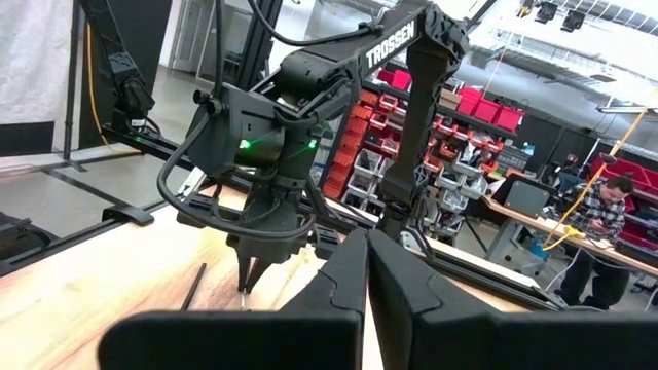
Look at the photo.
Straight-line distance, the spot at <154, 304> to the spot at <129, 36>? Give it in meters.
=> 2.77 meters.
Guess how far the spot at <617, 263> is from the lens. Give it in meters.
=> 2.07 meters.
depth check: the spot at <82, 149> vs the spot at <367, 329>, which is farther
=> The spot at <82, 149>.
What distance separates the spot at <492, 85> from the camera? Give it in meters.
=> 4.19 meters.
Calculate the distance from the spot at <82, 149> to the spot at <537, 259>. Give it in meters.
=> 4.10 meters.
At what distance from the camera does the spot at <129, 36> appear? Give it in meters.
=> 2.44 meters.
